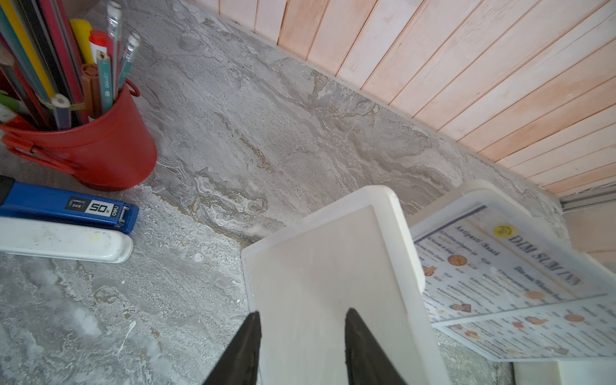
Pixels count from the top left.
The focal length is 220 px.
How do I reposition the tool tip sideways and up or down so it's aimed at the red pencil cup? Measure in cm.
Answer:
left by 18.0, up by 3.4
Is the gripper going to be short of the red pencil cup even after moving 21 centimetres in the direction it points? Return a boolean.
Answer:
false
